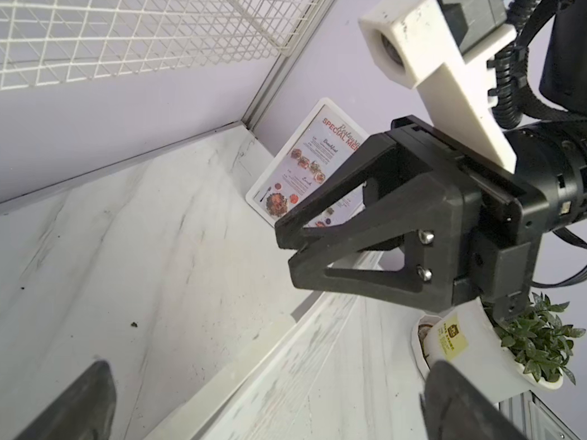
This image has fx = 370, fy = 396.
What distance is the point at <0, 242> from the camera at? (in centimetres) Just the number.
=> 39.7
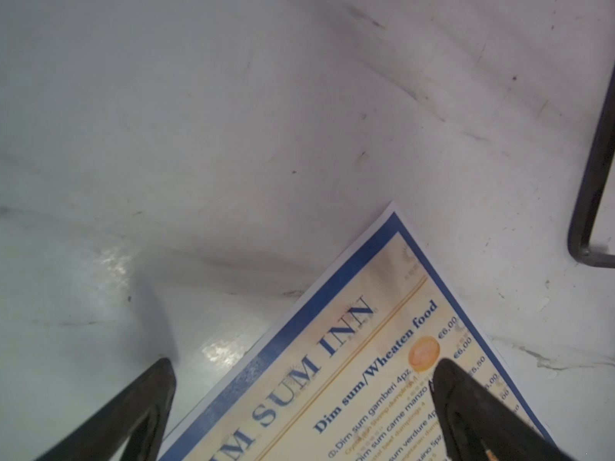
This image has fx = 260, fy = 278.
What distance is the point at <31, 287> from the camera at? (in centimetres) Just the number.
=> 8.5
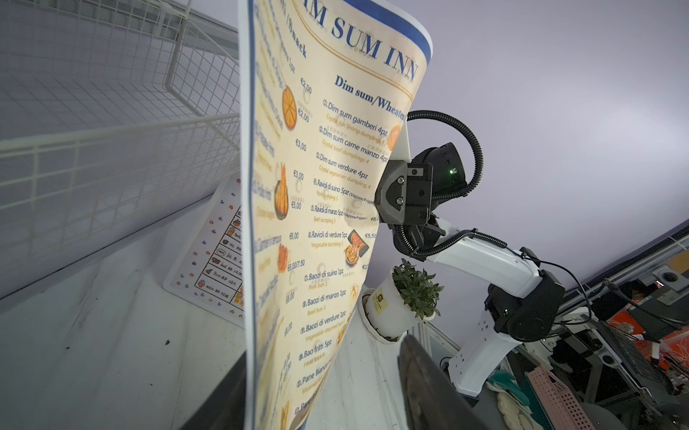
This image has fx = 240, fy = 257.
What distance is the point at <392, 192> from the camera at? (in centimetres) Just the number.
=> 26.5
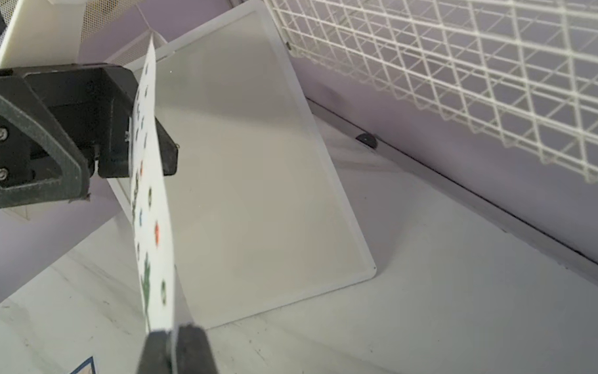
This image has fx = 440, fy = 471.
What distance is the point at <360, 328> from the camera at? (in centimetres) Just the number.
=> 51.2
